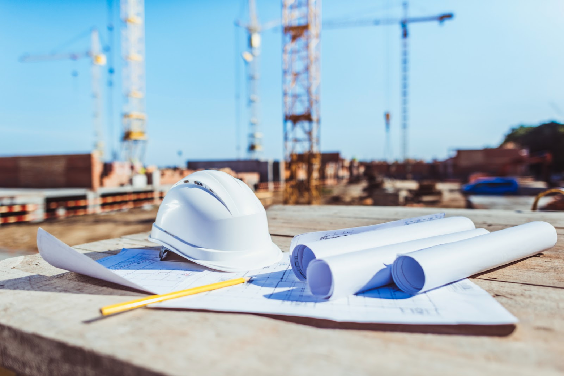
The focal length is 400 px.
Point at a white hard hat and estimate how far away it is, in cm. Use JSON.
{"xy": [215, 223], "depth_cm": 68.3}
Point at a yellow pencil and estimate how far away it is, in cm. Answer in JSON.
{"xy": [169, 296], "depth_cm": 50.3}
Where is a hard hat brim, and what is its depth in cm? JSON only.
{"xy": [216, 264], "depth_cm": 65.9}
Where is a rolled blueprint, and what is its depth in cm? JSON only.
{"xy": [372, 240], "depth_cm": 63.4}
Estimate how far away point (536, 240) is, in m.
0.69
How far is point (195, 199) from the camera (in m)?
0.71
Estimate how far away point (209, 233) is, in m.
0.68
